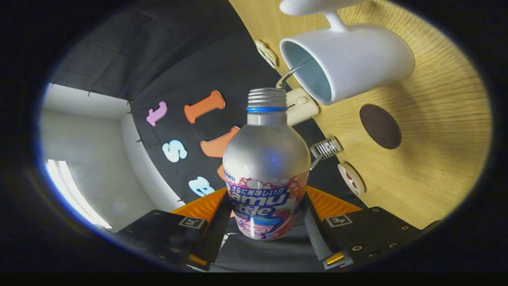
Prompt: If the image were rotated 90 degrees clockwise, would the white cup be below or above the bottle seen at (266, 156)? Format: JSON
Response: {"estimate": "below"}

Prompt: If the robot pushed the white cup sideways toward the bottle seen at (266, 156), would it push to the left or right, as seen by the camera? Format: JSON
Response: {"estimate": "left"}

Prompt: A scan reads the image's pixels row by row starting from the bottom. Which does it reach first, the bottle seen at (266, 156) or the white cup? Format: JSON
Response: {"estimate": "the bottle"}

